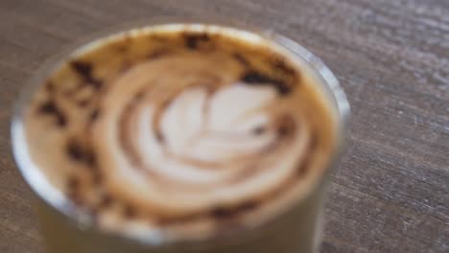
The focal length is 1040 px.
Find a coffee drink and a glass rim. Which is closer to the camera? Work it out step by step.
Coffee drink: pixel (181, 130), depth ≈ 24.8 cm
Glass rim: pixel (97, 37), depth ≈ 27.5 cm
Depths: 24.8 < 27.5
Closer to the camera: coffee drink
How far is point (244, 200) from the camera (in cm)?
23.5
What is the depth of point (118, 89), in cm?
26.1
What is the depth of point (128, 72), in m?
0.265
